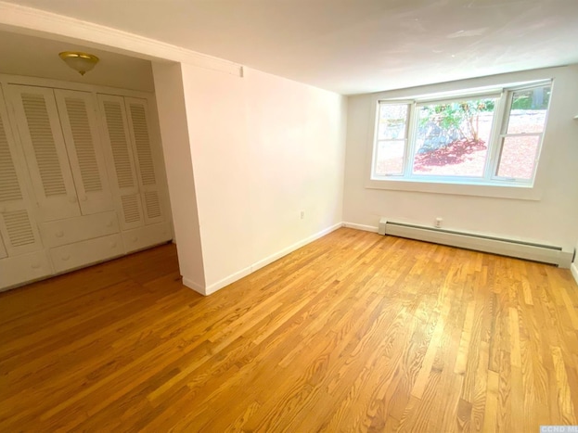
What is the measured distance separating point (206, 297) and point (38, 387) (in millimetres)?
1217

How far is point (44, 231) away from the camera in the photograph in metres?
2.79

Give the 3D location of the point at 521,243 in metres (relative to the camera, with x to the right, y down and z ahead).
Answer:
(2.95, 0.34, 3.16)

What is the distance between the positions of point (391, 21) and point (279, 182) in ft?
6.34

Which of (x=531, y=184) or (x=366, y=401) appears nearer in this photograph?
(x=366, y=401)

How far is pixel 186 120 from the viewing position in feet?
6.89

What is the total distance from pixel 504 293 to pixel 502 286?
16 centimetres

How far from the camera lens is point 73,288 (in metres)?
2.69

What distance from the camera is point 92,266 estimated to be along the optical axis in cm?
320

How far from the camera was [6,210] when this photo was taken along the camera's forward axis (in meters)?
2.56

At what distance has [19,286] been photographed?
2721 mm

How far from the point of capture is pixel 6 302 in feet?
8.01

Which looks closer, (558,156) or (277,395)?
(277,395)

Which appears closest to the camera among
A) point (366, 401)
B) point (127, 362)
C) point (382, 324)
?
point (366, 401)

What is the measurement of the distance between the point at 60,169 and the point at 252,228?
2.30 m

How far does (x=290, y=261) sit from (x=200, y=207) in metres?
1.45

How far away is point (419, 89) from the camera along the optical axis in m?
3.51

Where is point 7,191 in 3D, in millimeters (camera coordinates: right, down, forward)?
(-2880, -258, 2541)

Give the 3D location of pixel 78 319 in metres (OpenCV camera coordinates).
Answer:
(-1.86, 0.91, 2.20)

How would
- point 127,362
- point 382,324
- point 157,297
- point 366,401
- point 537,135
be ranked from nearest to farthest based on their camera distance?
point 366,401 → point 127,362 → point 382,324 → point 157,297 → point 537,135

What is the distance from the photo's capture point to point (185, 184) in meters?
2.31

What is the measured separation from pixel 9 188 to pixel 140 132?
1.48m
